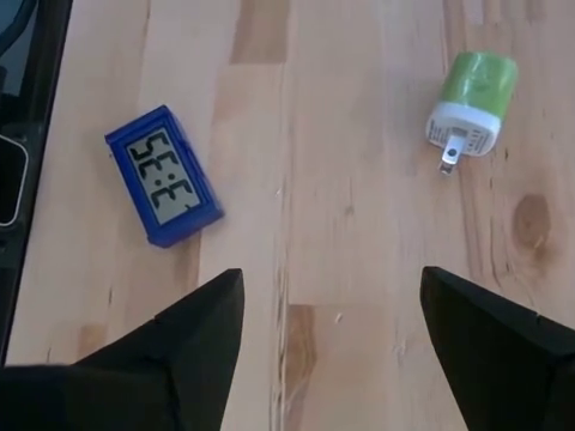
1 cm wide hole, the grey display pass or not
Reply YES or NO.
NO
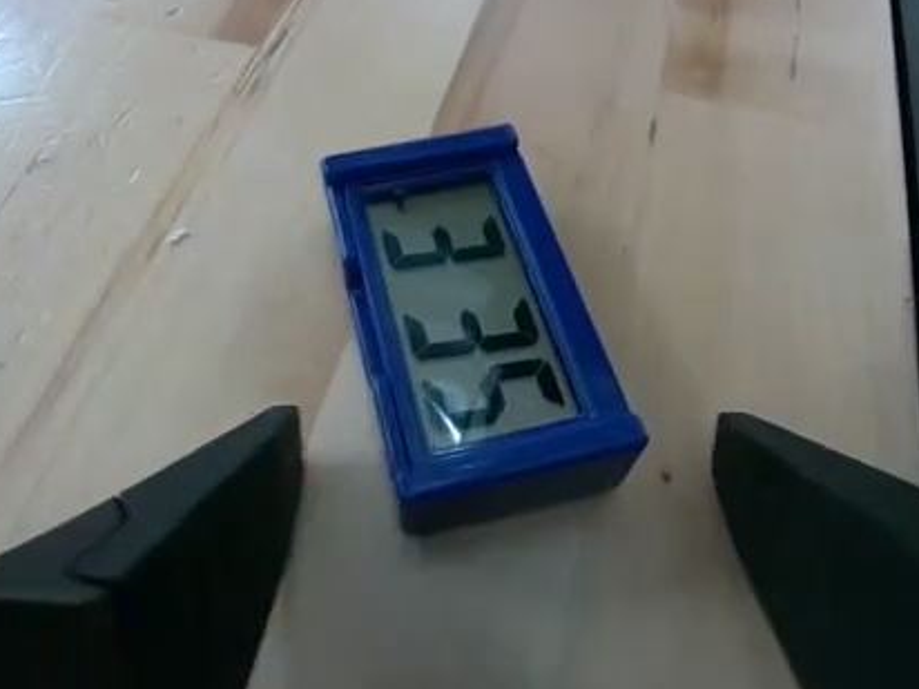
1.3 cm wide hole, the small blue digital clock pass or not
Reply YES or NO.
NO
